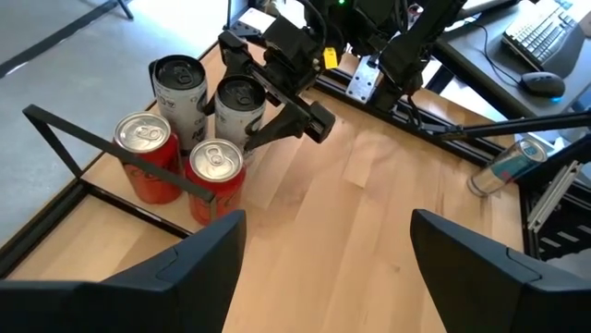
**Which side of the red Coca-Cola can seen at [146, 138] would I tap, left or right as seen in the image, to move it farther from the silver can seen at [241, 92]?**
Right

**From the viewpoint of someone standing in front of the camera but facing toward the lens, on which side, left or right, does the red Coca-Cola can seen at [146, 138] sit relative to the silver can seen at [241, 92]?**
Right

